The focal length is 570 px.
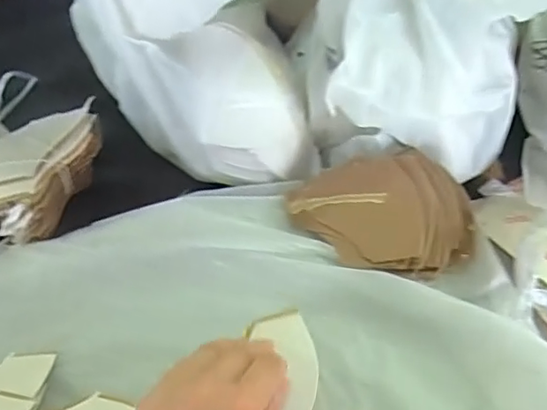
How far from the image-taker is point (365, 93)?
1.250ft

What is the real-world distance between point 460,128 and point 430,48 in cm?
6.6

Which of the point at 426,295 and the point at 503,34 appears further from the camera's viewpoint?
the point at 503,34

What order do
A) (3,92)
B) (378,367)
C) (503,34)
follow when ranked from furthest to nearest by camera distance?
(3,92)
(503,34)
(378,367)

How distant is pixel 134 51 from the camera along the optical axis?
0.421m

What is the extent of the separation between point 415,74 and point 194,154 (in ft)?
0.591

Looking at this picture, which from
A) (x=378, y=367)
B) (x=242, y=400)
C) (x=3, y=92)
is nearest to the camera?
(x=242, y=400)

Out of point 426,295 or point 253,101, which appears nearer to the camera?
point 426,295

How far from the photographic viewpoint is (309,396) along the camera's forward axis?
361mm

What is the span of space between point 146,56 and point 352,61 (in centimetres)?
15.2

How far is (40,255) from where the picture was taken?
0.445 meters

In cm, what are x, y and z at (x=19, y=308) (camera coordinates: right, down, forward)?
(-18.3, 7.5, 41.3)

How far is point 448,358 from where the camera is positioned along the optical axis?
360 mm

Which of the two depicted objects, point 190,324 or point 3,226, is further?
point 3,226

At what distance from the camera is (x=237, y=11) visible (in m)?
0.507

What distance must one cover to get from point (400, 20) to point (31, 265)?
0.329 m

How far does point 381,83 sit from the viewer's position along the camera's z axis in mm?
386

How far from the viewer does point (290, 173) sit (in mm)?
458

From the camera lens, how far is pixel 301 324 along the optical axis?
391 mm

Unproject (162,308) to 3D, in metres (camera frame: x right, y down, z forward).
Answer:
(-0.078, 0.073, 0.399)

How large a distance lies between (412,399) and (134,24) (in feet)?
1.055

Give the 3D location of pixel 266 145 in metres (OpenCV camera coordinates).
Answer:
(-0.006, -0.047, 0.450)

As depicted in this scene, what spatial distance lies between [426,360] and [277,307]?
10.6cm
